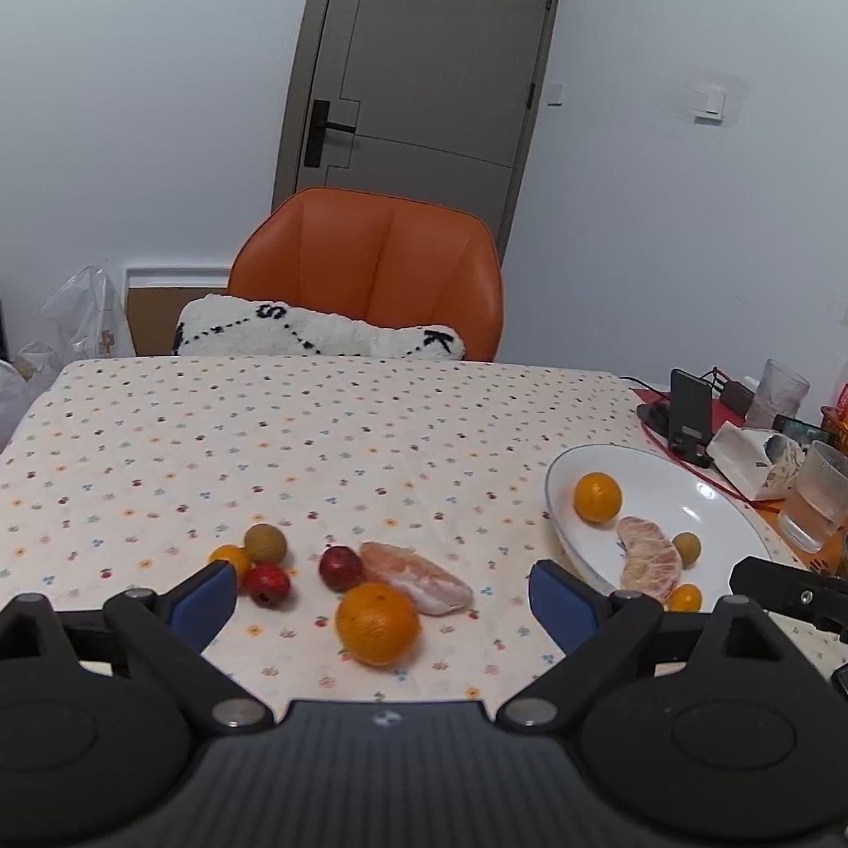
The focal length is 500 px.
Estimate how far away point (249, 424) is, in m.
0.409
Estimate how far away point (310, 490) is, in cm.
35.2
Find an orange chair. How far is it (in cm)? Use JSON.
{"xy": [371, 275], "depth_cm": 85.3}
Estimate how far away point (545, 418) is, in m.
0.505
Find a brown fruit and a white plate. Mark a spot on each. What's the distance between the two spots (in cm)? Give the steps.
Brown fruit: at (265, 542), depth ≈ 27.5 cm
White plate: at (718, 516), depth ≈ 36.0 cm
Gap across the image ≈ 35.6 cm
Depth gap = 36.0 - 27.5 = 8.5 cm
Distance = sqrt(gap across the image^2 + depth gap^2) = sqrt(35.6^2 + 8.5^2) = 36.6 cm
